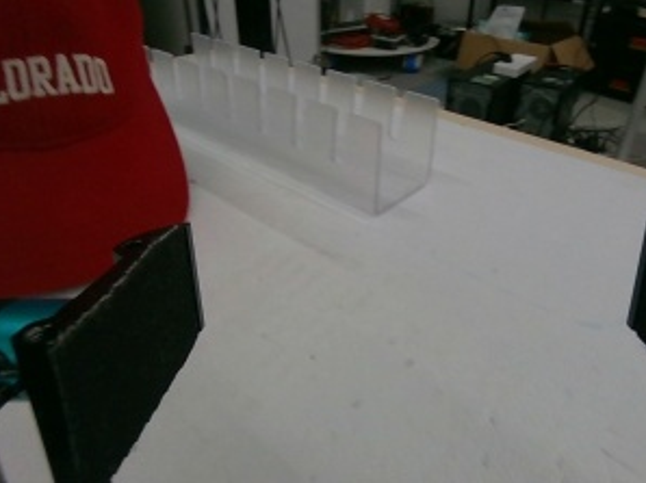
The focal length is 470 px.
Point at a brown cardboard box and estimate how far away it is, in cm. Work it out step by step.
Pixel: (558, 46)
Opposite edges: (460, 45), (586, 45)
Size in the image = 586 − 460 = 126 px
Actual size ≈ 66.5 cm
Distance = focal length × actual size ÷ size in the image = 470 × 66.5 ÷ 126 = 248.1 cm
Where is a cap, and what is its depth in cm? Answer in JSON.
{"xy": [46, 172], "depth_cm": 23.4}
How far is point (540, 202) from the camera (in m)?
0.342
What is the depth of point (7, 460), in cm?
17.0
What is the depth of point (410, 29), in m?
3.179
